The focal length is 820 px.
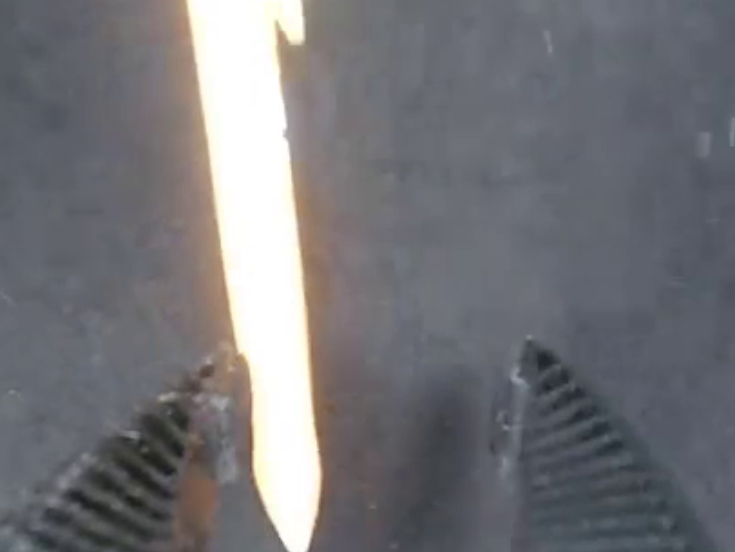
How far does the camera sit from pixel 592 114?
139 mm

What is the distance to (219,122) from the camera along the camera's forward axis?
0.422 ft

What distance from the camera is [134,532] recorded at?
94 millimetres

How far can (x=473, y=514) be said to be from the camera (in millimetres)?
161

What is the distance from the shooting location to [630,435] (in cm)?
10.8

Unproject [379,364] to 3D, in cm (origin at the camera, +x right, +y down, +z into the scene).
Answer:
(0.2, 1.6, 14.7)

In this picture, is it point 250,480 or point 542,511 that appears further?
point 250,480

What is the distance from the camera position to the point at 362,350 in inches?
5.73

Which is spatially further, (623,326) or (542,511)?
(623,326)

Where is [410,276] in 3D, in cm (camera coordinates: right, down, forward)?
(0.7, 0.0, 14.3)

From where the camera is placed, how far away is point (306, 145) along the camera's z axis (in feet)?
0.434

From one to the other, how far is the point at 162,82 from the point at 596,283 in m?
0.082

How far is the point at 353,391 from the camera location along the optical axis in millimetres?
148

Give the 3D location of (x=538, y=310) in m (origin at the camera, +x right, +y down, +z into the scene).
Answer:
(0.031, 0.006, 0.149)

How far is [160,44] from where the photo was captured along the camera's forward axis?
0.123 meters

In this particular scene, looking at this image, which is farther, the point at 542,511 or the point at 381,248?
the point at 381,248

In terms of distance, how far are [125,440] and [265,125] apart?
5.3 cm

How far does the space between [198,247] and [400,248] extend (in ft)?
0.112

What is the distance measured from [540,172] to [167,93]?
0.206 feet

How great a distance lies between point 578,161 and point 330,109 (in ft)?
0.142
